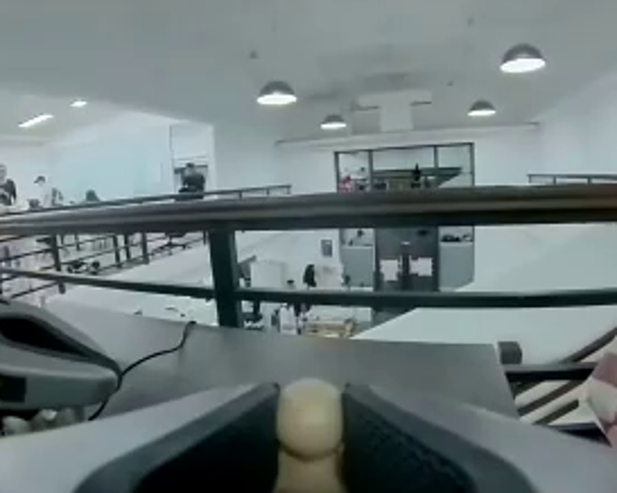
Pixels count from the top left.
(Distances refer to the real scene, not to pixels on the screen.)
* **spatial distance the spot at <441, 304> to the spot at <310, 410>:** 68 cm
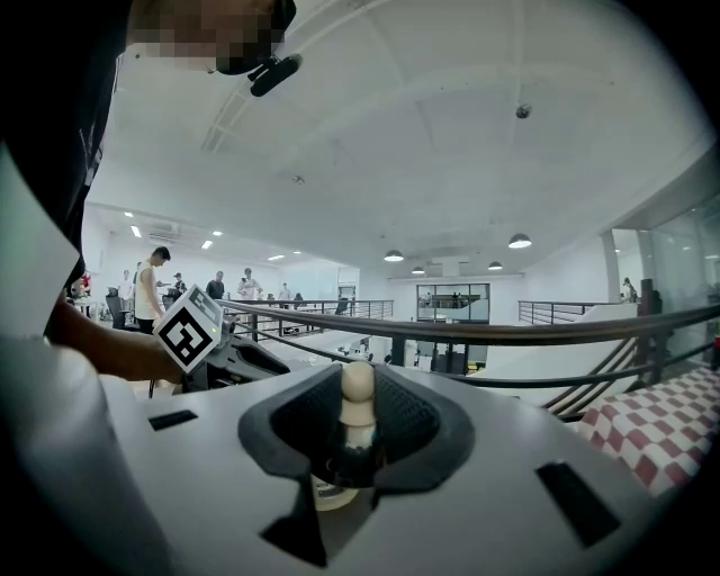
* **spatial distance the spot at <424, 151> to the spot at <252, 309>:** 353 cm
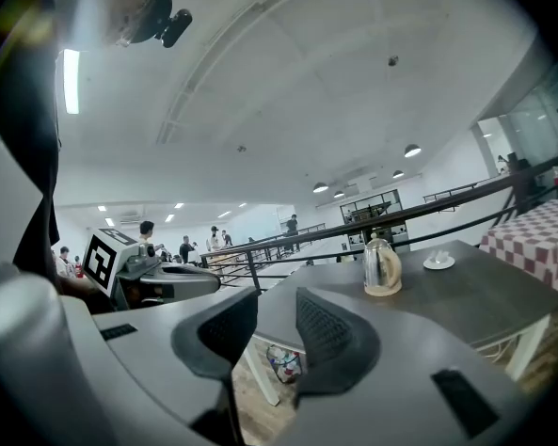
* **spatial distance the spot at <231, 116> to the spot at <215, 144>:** 92 cm
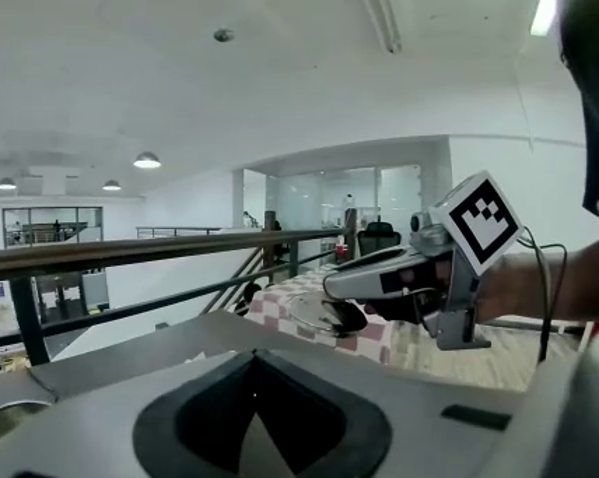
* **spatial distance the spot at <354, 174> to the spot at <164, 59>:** 426 cm
